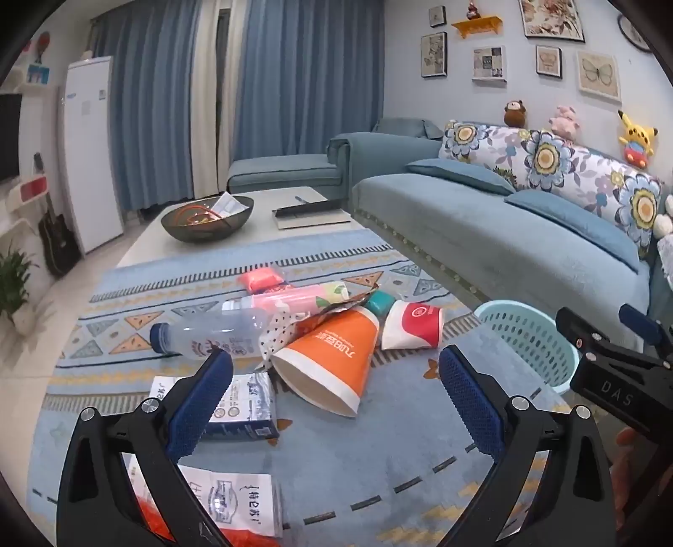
Which would the camera see as farther away: the surface at (168, 378) or the surface at (243, 182)? surface at (243, 182)
Using depth, how far is the surface at (168, 378) from the surface at (423, 147) (inches)? Digits only. 69.5
Which of the surface at (340, 488) or the surface at (280, 242) is the shorter distance from the camera? surface at (340, 488)
I need the actual distance from the surface at (419, 195) to the surface at (340, 488), not the on-screen one. Report lengths in inches. Digits only. 41.9
Roughly how far is the surface at (243, 182) from the surface at (280, 242) in the actual scene (inches)? Digits only. 39.3
